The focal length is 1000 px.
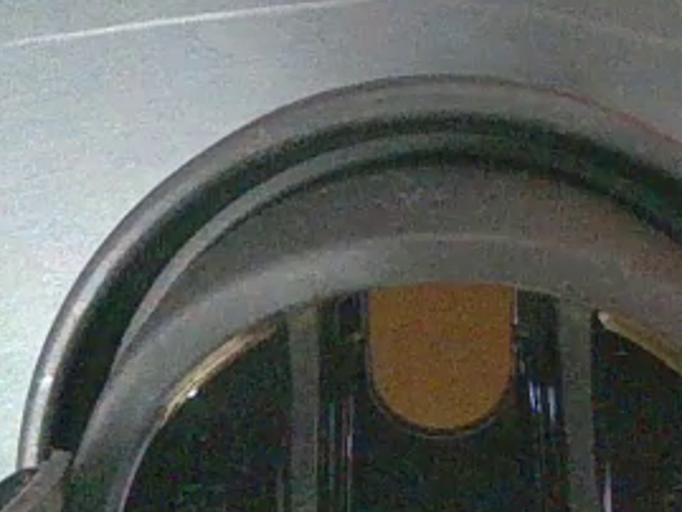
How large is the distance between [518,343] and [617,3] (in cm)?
15.5

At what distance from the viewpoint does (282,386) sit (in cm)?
9.2

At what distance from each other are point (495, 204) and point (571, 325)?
0.01 metres

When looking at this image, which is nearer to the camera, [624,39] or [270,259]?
[270,259]

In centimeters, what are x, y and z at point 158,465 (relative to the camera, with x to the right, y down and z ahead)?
(-1.7, 1.9, 9.4)

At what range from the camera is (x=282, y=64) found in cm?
23.4

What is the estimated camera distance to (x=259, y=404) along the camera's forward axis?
9.2cm

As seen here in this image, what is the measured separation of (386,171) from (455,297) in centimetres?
1.5

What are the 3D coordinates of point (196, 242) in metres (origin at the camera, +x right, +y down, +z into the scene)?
(-0.015, -0.002, 0.103)

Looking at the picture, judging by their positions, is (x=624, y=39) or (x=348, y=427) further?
(x=624, y=39)

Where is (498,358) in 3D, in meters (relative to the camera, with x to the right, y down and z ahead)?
(0.015, 0.010, 0.094)

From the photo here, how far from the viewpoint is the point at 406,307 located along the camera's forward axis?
0.09 metres

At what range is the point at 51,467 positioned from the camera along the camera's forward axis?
9.2 cm

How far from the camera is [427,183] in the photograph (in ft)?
0.31

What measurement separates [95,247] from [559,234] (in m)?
0.18

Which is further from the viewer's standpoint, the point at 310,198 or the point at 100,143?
the point at 100,143

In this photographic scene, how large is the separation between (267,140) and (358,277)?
2.3 cm

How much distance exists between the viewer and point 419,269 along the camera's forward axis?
84 millimetres

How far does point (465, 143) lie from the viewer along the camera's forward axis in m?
0.10

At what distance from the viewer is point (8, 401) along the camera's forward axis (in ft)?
0.83
